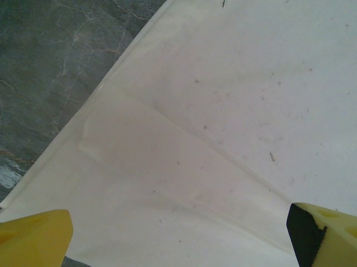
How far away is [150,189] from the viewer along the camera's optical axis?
0.510ft

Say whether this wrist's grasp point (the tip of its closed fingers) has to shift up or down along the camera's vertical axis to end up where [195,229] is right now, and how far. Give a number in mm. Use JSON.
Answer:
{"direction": "down", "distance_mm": 38}

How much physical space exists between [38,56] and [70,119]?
4.2 centimetres

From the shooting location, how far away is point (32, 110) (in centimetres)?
13.3

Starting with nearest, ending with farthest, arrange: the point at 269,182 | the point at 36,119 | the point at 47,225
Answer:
the point at 47,225 < the point at 36,119 < the point at 269,182

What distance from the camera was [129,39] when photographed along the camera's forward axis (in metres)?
0.140

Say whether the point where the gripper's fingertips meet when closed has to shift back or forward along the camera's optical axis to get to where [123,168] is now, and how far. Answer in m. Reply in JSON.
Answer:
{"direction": "forward", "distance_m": 0.056}

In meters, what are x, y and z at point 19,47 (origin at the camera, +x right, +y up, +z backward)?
(-0.091, 0.051, -0.127)

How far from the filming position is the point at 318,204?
0.192 m

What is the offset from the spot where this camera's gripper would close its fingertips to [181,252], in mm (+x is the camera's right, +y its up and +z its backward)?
(3, -57, -74)

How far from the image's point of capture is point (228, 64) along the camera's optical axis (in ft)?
0.516

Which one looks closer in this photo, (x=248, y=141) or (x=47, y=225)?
(x=47, y=225)

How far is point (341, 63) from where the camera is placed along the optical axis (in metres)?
0.179

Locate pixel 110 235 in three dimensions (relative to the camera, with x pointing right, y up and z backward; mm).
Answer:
(-46, -71, -153)

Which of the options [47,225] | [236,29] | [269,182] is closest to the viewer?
[47,225]

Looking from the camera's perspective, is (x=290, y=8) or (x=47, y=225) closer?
(x=47, y=225)

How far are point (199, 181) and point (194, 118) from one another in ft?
0.155

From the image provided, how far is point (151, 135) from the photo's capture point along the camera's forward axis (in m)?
0.151

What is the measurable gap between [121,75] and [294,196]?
0.170m

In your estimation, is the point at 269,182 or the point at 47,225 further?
the point at 269,182

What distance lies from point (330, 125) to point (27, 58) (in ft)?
0.752

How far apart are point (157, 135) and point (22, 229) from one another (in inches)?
3.67

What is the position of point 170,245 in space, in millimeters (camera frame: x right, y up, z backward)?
(-4, -84, -164)

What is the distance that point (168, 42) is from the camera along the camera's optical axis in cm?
14.6

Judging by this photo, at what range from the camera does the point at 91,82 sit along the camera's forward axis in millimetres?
138

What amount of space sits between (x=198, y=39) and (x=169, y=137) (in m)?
0.070

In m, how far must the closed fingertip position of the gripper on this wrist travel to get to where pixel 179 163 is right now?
0.066
